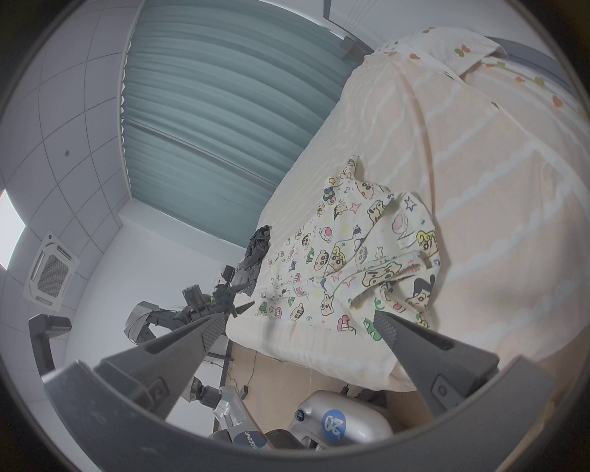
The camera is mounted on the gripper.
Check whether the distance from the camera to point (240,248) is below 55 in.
no

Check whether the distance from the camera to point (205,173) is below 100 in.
yes

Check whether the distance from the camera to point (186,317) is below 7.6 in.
no

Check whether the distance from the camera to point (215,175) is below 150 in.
yes

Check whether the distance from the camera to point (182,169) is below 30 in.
no

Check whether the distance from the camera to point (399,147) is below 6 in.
no

